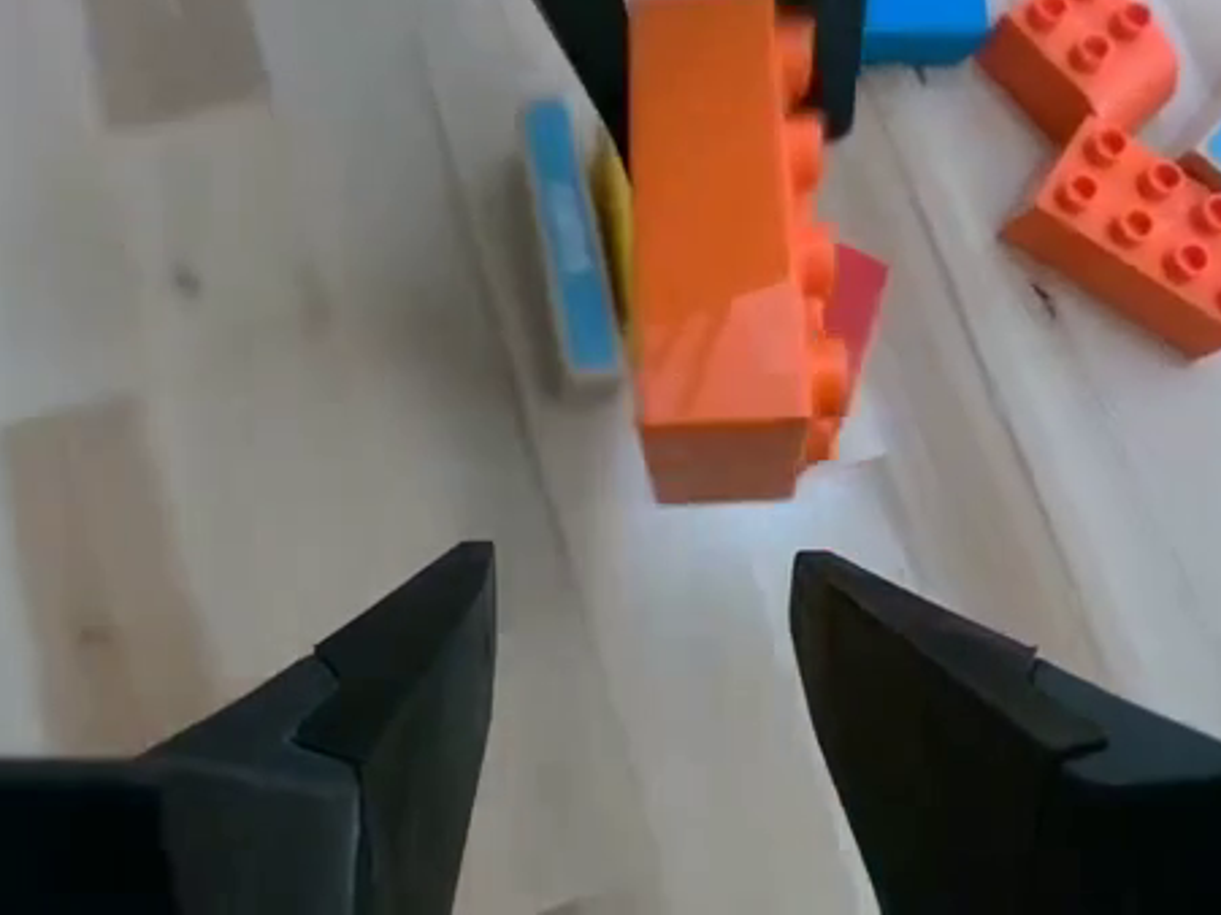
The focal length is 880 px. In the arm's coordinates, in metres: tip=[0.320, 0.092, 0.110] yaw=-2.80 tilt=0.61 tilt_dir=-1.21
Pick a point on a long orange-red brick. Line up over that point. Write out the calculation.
Long orange-red brick: at (721, 263)
Going straight down, the gripper lands at: (618, 624)
Offset right in the picture ≈ 0.008 m
Offset up in the picture ≈ 0.034 m
Picture right, in the arm's axes = (cos(yaw), sin(yaw)) = (cos(-2.80), sin(-2.80)) = (-0.942, -0.335)
Picture up, in the arm's axes = (-sin(yaw), cos(yaw)) = (0.335, -0.942)
Move = offset right × picture right + offset up × picture up = 0.008 × (-0.942, -0.335) + 0.034 × (0.335, -0.942) = (0.004, -0.035) m
Target = tip + move = (0.320, 0.092) + (0.004, -0.035) = (0.324, 0.057) m
Distance to move = √(0.004² + (-0.035)²) = 0.035 m
Already lined up (within 0.02 m)? 0.035 ≥ 0.02, so no
